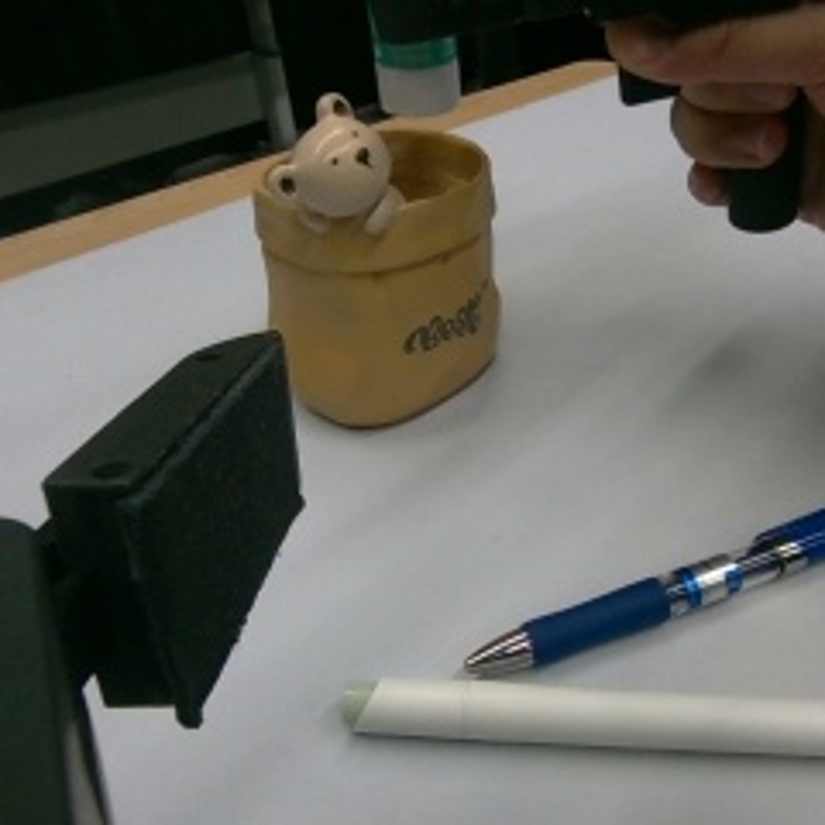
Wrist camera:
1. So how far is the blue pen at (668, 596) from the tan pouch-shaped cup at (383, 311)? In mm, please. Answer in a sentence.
I'd say 121 millimeters.
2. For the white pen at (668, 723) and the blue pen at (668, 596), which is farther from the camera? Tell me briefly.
Probably the blue pen.
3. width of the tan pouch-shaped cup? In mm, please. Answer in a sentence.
It's about 72 millimeters across.
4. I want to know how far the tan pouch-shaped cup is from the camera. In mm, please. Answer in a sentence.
The tan pouch-shaped cup sits about 234 millimeters away.
